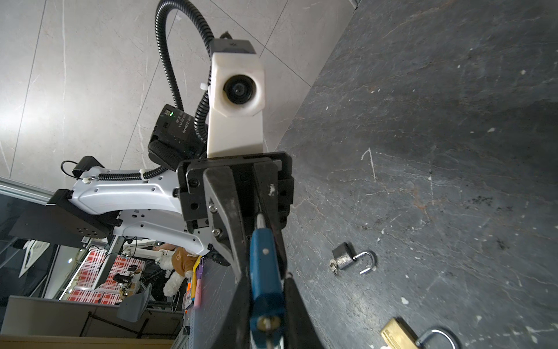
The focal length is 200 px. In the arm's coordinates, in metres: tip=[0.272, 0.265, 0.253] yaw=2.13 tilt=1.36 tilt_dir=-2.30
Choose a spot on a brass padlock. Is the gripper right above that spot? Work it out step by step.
Brass padlock: at (396, 335)
Where the gripper would land: (448, 330)
Gap right in the picture ≈ -0.052 m
Gap up in the picture ≈ 0.000 m
Picture right, in the arm's axes = (cos(yaw), sin(yaw)) = (cos(2.13), sin(2.13)) = (-0.531, 0.848)
Picture up, in the arm's axes = (-sin(yaw), cos(yaw)) = (-0.848, -0.531)
Move = gap right × picture right + gap up × picture up = -0.052 × (-0.531, 0.848) + 0.000 × (-0.848, -0.531) = (0.028, -0.044) m
Target = tip + move = (0.272, 0.265) + (0.028, -0.044) = (0.300, 0.221) m
Distance to move = √(0.028² + (-0.044)²) = 0.052 m
Lined up (within 0.02 m)? 0.052 ≥ 0.02, so no
